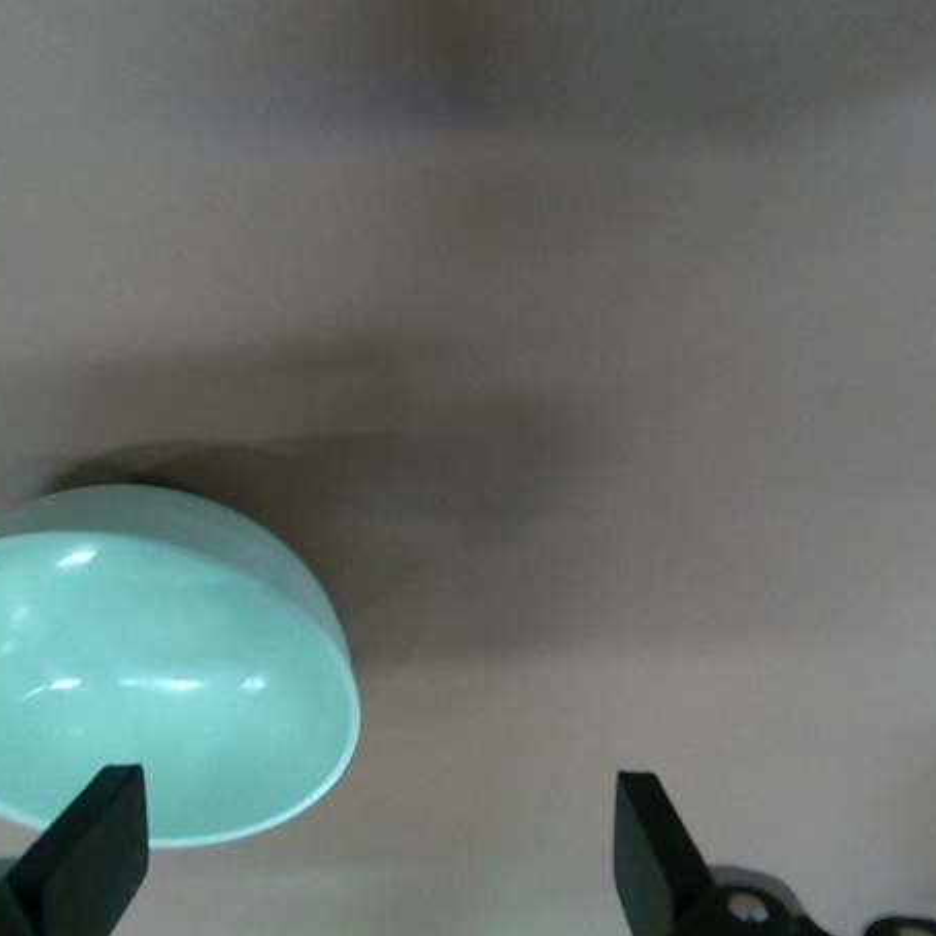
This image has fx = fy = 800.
Question: Along the approach direction, how far must the gripper still advance to reach the green bowl at pixel column 116, row 689?
Answer: 4.5 inches

Question: To grab the green bowl at pixel column 116, row 689, do I steer left or right?
Answer: Left

